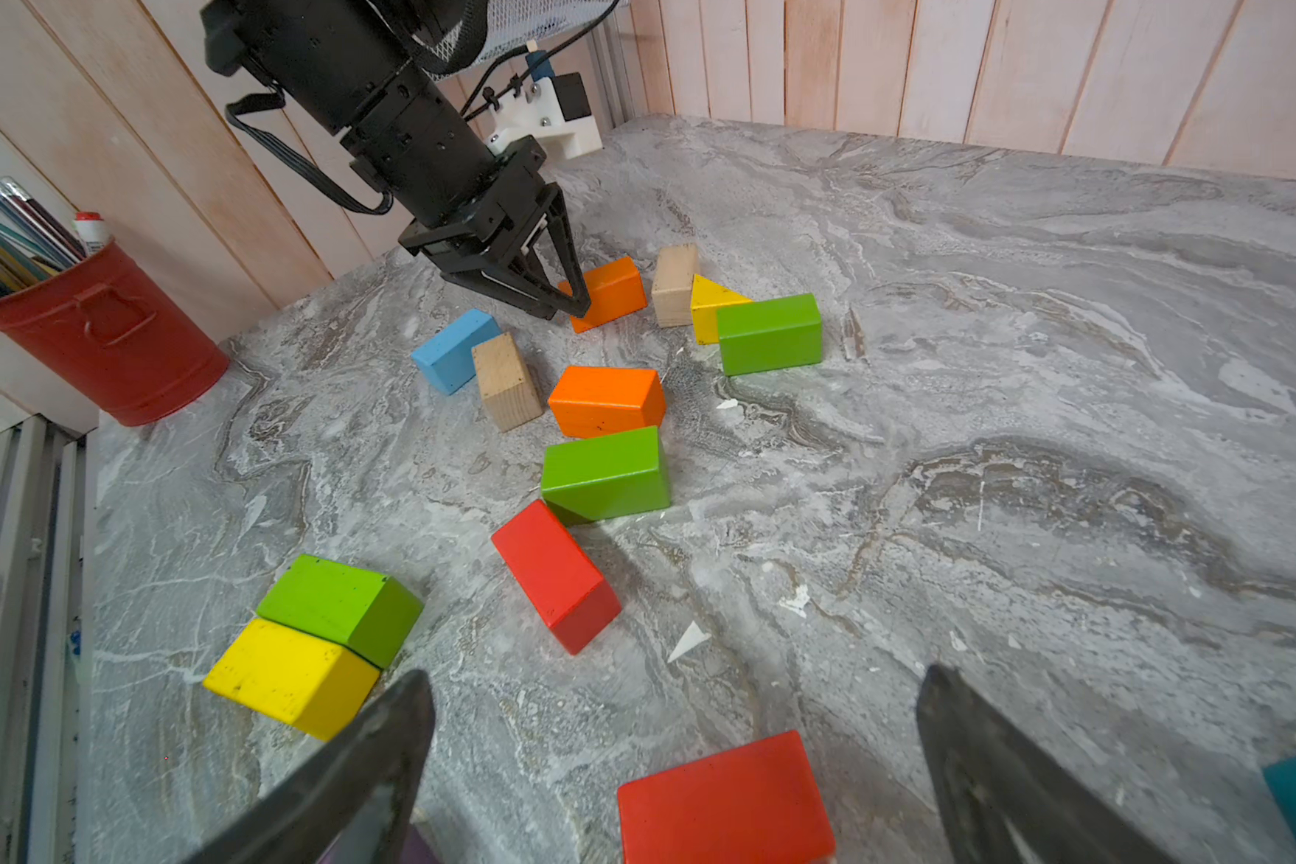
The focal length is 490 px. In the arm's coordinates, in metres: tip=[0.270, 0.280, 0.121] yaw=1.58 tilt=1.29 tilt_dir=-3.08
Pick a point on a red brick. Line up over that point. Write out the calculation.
Red brick: pixel (725, 799)
Where the gripper would land: (732, 799)
Error right in the picture ≈ -0.002 m
Error up in the picture ≈ 0.000 m
Picture right, in the arm's axes = (cos(yaw), sin(yaw)) = (cos(1.58), sin(1.58)) = (-0.009, 1.000)
Picture up, in the arm's axes = (-sin(yaw), cos(yaw)) = (-1.000, -0.009)
Move = error right * picture right + error up * picture up = -0.002 * (-0.009, 1.000) + 0.000 * (-1.000, -0.009) = (0.000, -0.002) m
Target = tip + move = (0.270, 0.280) + (0.000, -0.002) = (0.270, 0.278) m
Length of the move = sqrt(0.000^2 + (-0.002)^2) = 0.002 m
Already lined up (within 0.02 m)? 0.002 < 0.02, so yes
